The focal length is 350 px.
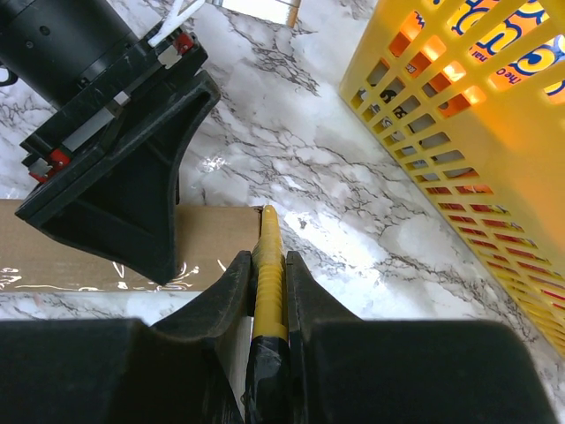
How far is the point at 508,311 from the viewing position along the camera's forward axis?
13.55 inches

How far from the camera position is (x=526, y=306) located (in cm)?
31.7

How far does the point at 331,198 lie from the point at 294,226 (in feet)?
0.140

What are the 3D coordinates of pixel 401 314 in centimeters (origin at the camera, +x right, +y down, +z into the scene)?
(11.1, 9.5, 32.8)

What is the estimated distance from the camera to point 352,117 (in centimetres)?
31.9

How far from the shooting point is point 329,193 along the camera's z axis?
0.317 m

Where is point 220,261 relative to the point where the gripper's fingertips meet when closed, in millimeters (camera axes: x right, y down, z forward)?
(-33, 9, 59)

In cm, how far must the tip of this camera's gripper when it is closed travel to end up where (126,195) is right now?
7.9

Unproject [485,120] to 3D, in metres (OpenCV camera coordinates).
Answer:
(0.102, -0.047, 0.174)

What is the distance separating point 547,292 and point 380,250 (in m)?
0.131

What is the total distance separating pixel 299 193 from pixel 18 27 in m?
0.219

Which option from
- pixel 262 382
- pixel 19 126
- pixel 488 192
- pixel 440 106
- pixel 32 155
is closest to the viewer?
pixel 262 382

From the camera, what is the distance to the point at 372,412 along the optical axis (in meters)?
0.030

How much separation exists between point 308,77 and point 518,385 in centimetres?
31.5

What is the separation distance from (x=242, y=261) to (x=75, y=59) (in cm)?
12.0

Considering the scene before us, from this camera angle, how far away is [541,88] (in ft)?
0.441

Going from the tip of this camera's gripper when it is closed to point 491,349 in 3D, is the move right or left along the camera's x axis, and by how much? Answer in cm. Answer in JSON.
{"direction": "right", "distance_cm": 2.6}

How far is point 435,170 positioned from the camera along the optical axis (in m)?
0.261

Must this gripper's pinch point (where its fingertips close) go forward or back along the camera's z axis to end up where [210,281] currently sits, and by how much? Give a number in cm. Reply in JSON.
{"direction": "forward", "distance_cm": 5.9}

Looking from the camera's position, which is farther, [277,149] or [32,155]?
[277,149]

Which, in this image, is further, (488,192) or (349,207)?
(349,207)

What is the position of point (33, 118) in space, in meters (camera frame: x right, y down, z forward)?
(-0.206, -0.078, 0.281)

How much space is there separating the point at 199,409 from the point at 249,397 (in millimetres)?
25

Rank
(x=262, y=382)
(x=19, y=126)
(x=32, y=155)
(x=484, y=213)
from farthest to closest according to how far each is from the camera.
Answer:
1. (x=19, y=126)
2. (x=484, y=213)
3. (x=32, y=155)
4. (x=262, y=382)

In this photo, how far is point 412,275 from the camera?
32.9 centimetres

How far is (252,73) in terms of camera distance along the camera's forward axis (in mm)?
306

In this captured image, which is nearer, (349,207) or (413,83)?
(413,83)
